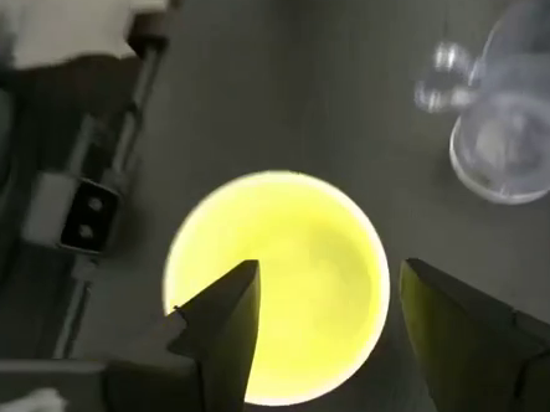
- How far away from the viewer does point (343,189) sit?
A. 0.407 m B. 0.151 m C. 0.248 m
- C.
- For the log: distance between point (0,345) and point (147,39)?
A. 0.432 m B. 0.818 m C. 1.549 m
- A.
- From this vantage point, how far off is point (462,216)?
A. 0.148 m B. 0.229 m
- B.
- Tell me the distance from the viewpoint to point (147,39).
A. 0.310 m B. 0.150 m
- A.
- Distance from camera to point (510,97): does it exceed 0.1 m?
A. No B. Yes
- B.
- What is the distance between the camera and point (92,259)?
A. 0.276 m B. 0.395 m C. 0.193 m D. 0.566 m
- A.
